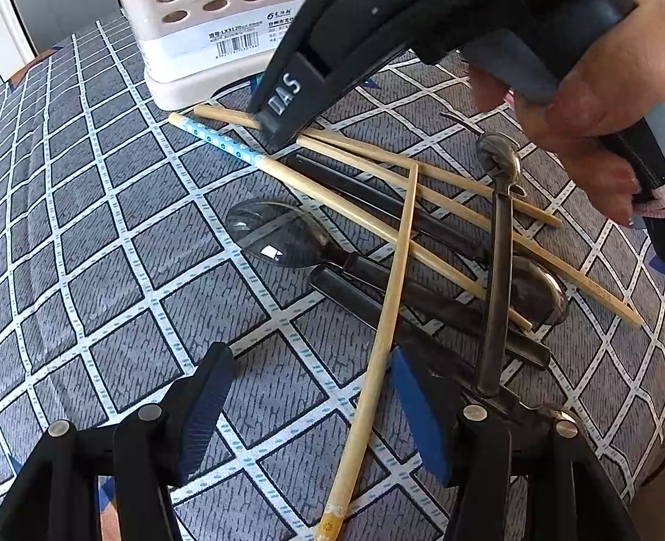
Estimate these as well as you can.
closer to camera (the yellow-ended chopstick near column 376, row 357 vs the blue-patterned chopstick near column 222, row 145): the yellow-ended chopstick
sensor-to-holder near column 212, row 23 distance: 14.9 cm
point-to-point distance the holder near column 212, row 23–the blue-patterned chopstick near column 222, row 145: 8.6 cm
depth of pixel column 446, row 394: 8.3 cm
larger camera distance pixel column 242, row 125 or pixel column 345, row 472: pixel column 242, row 125
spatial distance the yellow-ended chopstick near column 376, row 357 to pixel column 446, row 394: 3.8 cm
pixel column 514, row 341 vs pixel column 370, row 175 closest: pixel column 514, row 341
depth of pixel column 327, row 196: 14.9 cm
